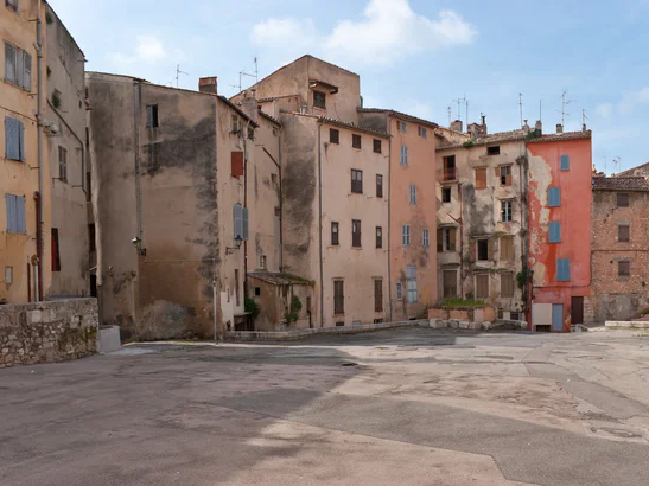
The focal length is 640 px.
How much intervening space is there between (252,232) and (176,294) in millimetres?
6848

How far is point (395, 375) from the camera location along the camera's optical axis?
1859 centimetres

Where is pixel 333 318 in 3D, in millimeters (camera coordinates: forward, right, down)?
(41496, 617, 4892)

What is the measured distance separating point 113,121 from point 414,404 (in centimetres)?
2497

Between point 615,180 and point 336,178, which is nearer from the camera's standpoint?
point 336,178

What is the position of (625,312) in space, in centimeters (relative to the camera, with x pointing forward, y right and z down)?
(4942, 2342, 539)

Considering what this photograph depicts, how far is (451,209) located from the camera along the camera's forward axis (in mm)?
53020

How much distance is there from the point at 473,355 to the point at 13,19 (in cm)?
2100

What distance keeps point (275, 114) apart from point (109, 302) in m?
16.5

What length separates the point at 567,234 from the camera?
49.3 metres

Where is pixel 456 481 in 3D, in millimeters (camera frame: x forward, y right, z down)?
(8529, 1762, 3197)

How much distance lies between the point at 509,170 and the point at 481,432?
140 ft

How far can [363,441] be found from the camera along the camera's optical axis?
1067 cm

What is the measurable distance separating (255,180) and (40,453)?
28348 mm

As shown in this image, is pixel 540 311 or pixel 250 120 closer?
pixel 250 120

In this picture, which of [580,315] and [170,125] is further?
[580,315]

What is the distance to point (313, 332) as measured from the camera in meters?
35.3

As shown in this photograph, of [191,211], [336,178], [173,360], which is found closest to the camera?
[173,360]

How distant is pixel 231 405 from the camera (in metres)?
13.8

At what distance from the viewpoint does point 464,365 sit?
21.1 m

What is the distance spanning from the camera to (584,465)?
9313mm

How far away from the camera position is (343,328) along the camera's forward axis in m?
37.2

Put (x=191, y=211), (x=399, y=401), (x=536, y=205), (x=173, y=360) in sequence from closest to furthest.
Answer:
(x=399, y=401) → (x=173, y=360) → (x=191, y=211) → (x=536, y=205)
